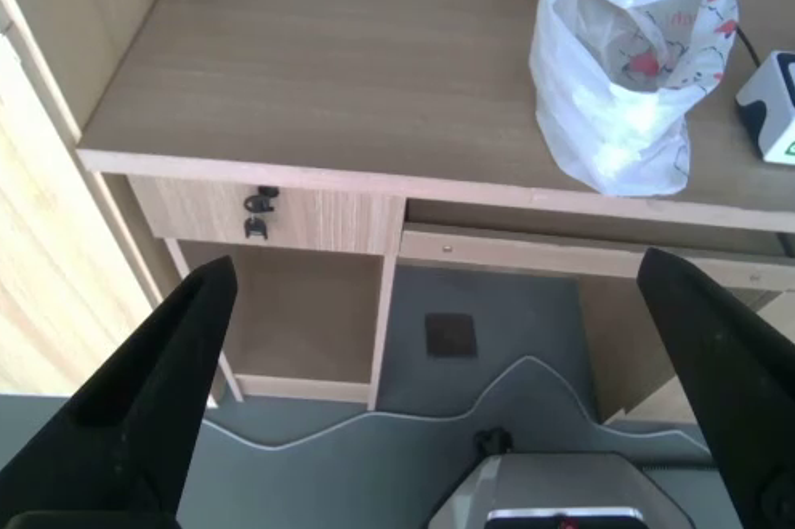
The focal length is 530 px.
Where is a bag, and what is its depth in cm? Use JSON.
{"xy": [630, 50], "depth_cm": 65.4}
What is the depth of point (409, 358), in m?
1.199
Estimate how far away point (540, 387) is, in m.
1.176
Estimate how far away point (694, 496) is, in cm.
108.0
